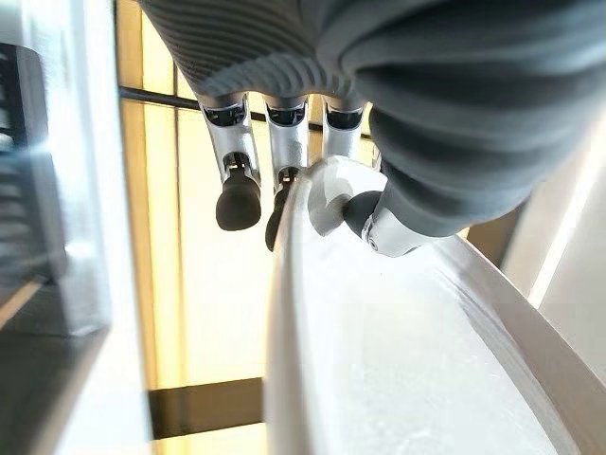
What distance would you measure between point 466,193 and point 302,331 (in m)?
0.051

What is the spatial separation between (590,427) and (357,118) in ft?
0.722

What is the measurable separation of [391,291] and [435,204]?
0.103 meters

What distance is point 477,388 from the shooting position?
0.178 meters

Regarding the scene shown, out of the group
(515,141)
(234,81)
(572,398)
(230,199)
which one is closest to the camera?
(515,141)

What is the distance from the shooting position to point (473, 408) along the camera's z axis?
16.7 cm

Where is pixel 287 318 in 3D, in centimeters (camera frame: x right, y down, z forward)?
(-0.6, 1.9, 7.7)

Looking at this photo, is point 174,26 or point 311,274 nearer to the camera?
point 174,26

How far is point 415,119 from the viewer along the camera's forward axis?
65mm

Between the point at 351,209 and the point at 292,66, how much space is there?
6.9 centimetres

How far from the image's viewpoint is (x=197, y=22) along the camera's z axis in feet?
0.249

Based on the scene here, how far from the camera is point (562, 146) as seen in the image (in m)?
0.058

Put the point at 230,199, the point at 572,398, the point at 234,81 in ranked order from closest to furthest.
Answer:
the point at 234,81, the point at 230,199, the point at 572,398

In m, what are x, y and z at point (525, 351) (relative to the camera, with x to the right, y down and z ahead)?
(0.145, 0.072, 0.201)

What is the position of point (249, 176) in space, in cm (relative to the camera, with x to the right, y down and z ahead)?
(-2.7, -3.1, 13.3)

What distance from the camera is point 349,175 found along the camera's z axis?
5.92 inches

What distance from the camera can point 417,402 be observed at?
147mm

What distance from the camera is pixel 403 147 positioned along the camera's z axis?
2.79 inches

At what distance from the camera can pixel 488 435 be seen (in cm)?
15.8

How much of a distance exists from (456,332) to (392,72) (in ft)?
0.564

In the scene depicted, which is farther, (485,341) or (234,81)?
(485,341)

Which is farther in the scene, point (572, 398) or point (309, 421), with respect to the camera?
point (572, 398)

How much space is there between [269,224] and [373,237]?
0.050m
